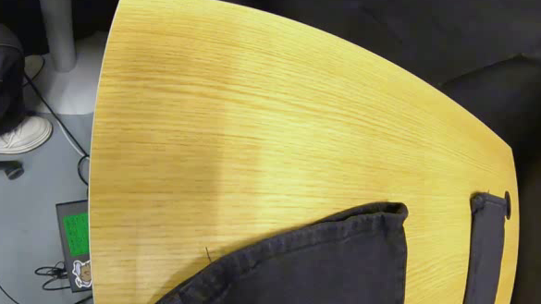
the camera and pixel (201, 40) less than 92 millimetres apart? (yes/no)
No.
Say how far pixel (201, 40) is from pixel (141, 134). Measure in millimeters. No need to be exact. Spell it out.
Sixty-seven millimetres.
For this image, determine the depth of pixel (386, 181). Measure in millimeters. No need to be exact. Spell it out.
One hundred ninety-three millimetres.
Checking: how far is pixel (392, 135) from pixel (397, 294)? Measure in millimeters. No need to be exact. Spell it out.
One hundred twenty-nine millimetres.
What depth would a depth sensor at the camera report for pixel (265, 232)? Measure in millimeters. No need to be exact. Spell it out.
One hundred thirty-six millimetres.
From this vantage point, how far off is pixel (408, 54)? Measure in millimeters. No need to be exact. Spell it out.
Six hundred ninety-one millimetres.
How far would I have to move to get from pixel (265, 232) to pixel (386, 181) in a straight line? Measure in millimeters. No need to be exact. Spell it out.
One hundred two millimetres.
